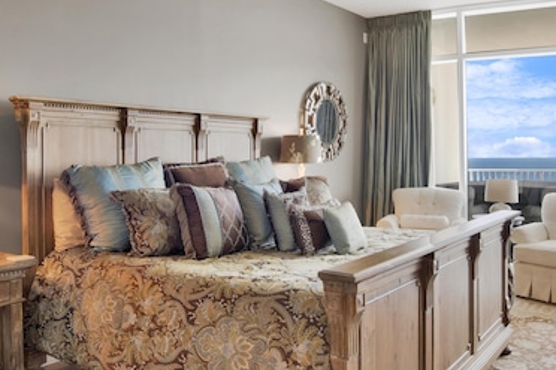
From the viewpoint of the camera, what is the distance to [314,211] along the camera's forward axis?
2.83 m

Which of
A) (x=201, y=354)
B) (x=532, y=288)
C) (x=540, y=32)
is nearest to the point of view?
(x=201, y=354)

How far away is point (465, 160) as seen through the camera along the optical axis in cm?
590

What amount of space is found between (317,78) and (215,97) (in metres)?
1.57

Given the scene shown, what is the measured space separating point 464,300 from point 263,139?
8.62 ft

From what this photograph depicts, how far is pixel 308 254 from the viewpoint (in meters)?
2.75

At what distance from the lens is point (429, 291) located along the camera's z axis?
88.4 inches

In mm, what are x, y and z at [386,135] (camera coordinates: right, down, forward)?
(1291, -598, 6052)

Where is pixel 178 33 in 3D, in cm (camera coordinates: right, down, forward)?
(-75, -116, 392)

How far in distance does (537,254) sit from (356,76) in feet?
9.37

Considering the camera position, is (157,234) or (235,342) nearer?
(235,342)

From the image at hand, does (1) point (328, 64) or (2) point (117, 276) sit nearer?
(2) point (117, 276)

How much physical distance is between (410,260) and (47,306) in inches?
79.3

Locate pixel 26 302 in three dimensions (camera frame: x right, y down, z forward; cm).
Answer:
(-141, 65, 302)

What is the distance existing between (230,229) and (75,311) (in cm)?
89

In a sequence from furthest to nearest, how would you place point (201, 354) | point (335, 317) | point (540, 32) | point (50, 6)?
point (540, 32) > point (50, 6) > point (201, 354) > point (335, 317)

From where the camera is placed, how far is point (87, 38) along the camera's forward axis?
3333 millimetres

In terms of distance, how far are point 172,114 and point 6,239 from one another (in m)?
1.37

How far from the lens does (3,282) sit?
2.60 m

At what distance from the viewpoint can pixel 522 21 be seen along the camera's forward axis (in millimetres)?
5480

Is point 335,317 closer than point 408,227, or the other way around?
point 335,317

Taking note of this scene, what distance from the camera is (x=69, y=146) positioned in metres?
3.16

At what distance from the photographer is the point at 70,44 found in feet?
10.7
